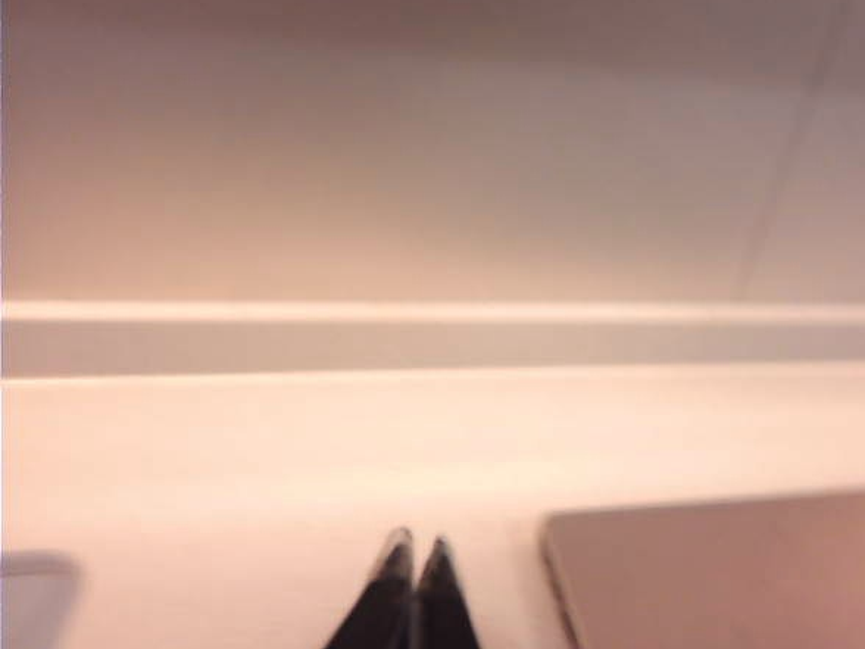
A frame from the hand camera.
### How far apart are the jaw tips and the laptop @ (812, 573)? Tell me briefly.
Roughly 34.3 cm.

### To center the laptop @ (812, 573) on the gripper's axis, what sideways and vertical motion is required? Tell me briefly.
Go 18.5 cm right and 22.5 cm down.

